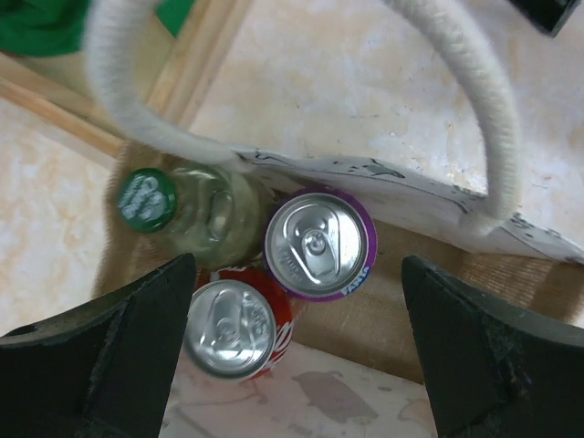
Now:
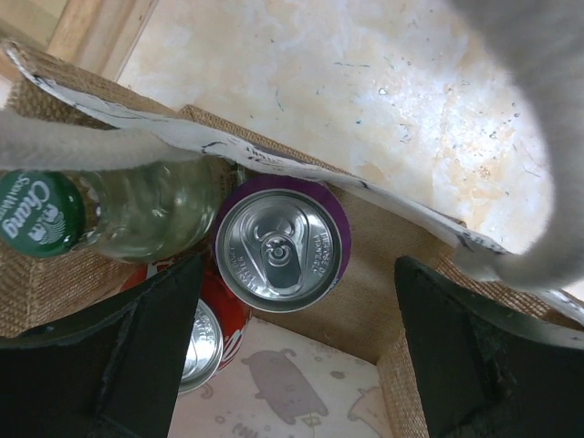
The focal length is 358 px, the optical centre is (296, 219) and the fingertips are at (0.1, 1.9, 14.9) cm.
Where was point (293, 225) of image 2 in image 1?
[326, 222]
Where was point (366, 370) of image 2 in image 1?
[413, 388]
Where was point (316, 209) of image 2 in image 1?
[344, 208]
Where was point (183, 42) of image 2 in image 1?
[229, 116]
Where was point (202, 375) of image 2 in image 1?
[256, 364]
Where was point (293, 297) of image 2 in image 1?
[330, 284]
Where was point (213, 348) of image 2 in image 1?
[267, 336]
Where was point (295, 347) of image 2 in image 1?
[341, 369]
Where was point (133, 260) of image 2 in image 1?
[198, 262]
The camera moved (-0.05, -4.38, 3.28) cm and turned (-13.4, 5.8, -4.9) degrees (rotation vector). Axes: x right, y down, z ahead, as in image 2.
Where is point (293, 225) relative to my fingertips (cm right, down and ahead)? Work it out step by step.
Match in image 1: (326, 222)
Lens distortion: small
With the camera's turn undone = (326, 222) rotated by (13.4, -5.8, 4.9) degrees = (293, 138)
Parallax in y = 138 - 225 = -87 px
Pixels from centre = 138 - 219 = -81 px
Depth = (focal length * move down - pixels from centre * move ahead) / parallax = (358 * (-4.38) - (-81) * 3.28) / (-87) = (-1568.04 - (-265.68)) / (-87) = -1302.36 / (-87) = 15.0 cm
Right of the camera = (x - centre x) * depth / focal length = (293 - 296) * 15.0 / 358 = -0.1 cm
Down from the camera = (y - centre y) * depth / focal length = (225 - 219) * 15.0 / 358 = 0.3 cm
From the fingertips = (right, down, depth) - fingertips = (-0.1, 0.3, 15.0) - (0.1, 1.9, 14.9) = (-0.2, -1.6, 0.1) cm
Would the fingertips close on that exact spot? maybe
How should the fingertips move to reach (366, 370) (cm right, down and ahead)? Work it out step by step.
Match in image 1: (413, 388)
Lens distortion: small
With the camera's turn undone = (413, 388) rotated by (13.4, -5.8, 4.9) degrees = (357, 298)
Parallax in y = 298 - 370 = -72 px
Pixels from centre = 298 - 219 = 79 px
Depth = (focal length * move down - pixels from centre * move ahead) / parallax = (358 * (-4.38) - 79 * 3.28) / (-72) = (-1568.04 - 259.12) / (-72) = -1827.16 / (-72) = 25.4 cm
Right of the camera = (x - centre x) * depth / focal length = (366 - 296) * 25.4 / 358 = 5.0 cm
Down from the camera = (y - centre y) * depth / focal length = (370 - 219) * 25.4 / 358 = 10.7 cm
From the fingertips = (right, down, depth) - fingertips = (5.0, 10.7, 25.4) - (0.1, 1.9, 14.9) = (4.9, 8.8, 10.5) cm
Would the fingertips close on that exact spot? no
